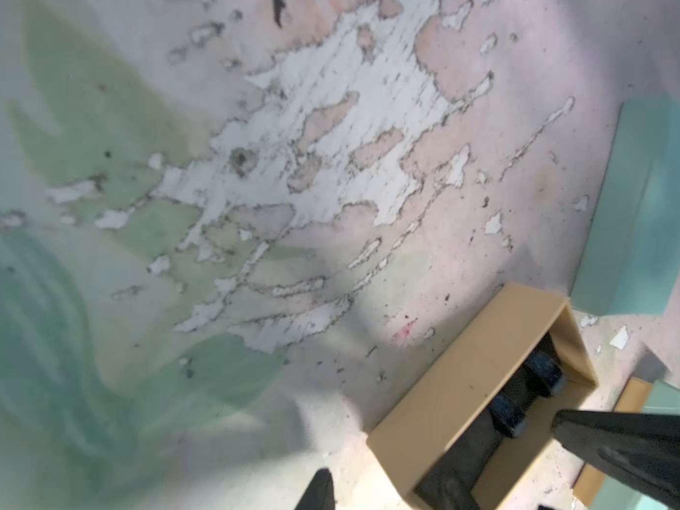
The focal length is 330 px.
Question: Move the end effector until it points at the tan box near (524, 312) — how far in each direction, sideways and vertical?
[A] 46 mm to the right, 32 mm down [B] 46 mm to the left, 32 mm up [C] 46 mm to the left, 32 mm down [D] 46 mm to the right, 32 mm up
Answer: D

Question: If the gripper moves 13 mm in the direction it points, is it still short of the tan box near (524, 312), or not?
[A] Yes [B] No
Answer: A

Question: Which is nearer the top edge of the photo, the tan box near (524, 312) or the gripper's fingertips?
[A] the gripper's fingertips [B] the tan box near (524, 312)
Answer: B

